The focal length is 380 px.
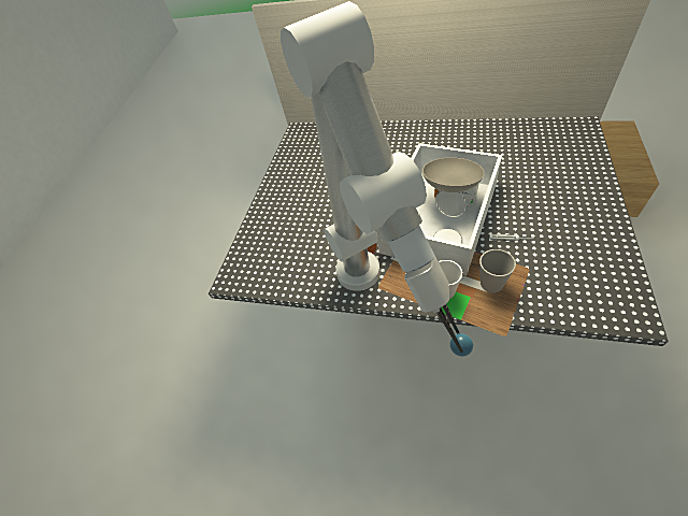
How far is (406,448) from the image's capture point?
158.7 cm

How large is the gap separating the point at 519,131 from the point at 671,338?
1.193 meters

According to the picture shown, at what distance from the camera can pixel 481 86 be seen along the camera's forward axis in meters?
1.365

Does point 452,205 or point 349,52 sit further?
point 452,205

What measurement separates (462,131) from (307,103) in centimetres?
63.0

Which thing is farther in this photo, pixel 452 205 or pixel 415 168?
pixel 452 205

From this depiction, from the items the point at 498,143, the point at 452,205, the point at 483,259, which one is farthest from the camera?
the point at 498,143

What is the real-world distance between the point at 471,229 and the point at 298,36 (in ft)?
2.636

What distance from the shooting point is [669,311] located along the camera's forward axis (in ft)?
5.784

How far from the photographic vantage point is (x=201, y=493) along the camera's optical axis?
1.604 meters

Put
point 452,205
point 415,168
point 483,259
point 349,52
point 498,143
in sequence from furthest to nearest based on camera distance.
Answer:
point 498,143
point 452,205
point 483,259
point 415,168
point 349,52

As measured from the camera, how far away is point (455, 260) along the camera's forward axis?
1020mm

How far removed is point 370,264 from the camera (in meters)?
1.082

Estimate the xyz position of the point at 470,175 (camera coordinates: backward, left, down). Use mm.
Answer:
(-1147, -381, -248)

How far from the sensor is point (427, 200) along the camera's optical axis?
4.079 feet

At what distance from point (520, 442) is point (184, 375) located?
1.594 m

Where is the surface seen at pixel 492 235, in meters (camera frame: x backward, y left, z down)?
(-1.098, -0.430, -0.064)

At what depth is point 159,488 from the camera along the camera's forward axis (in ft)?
5.388

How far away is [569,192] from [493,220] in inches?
10.12

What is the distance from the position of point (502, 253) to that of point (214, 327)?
64.45 inches

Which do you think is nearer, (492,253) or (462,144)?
(492,253)

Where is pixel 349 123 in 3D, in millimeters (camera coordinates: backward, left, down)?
(-553, -9, -196)

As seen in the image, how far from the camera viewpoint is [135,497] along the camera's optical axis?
64.42 inches
